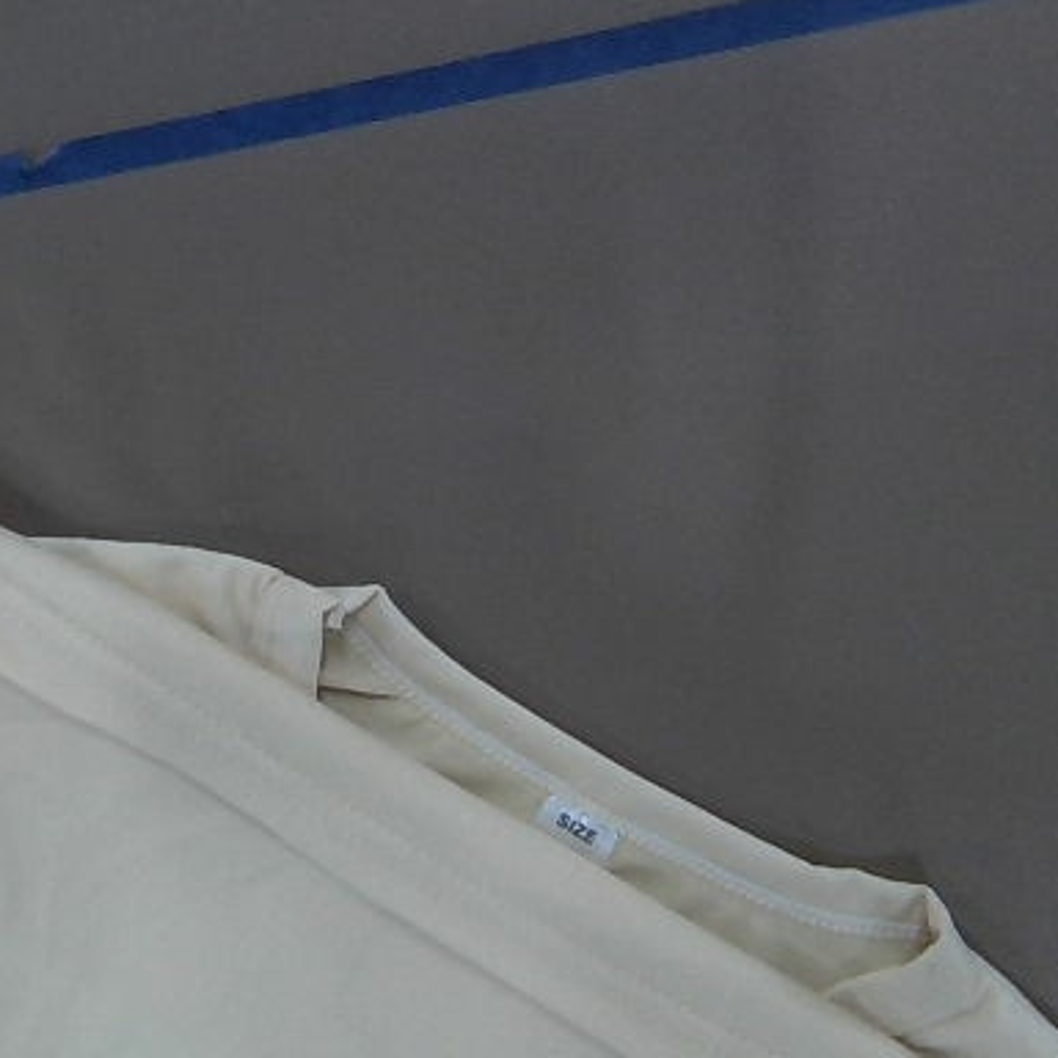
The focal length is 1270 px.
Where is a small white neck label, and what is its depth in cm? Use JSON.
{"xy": [579, 827], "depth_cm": 32.0}
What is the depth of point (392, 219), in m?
0.302
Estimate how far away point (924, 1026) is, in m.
0.311
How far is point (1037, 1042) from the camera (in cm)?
30.8
